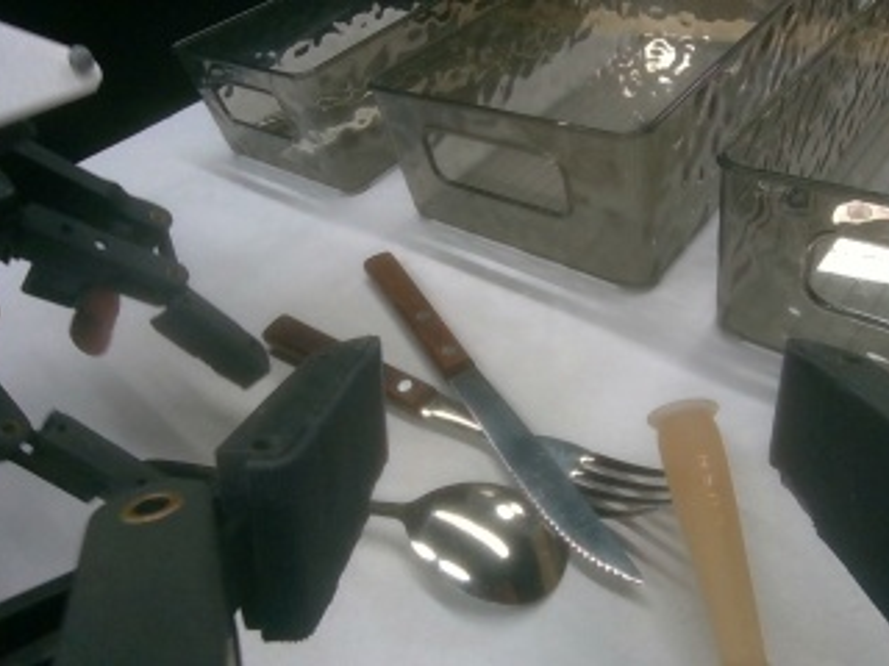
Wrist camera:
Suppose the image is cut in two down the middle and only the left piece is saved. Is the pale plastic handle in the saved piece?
no
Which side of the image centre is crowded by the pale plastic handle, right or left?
right
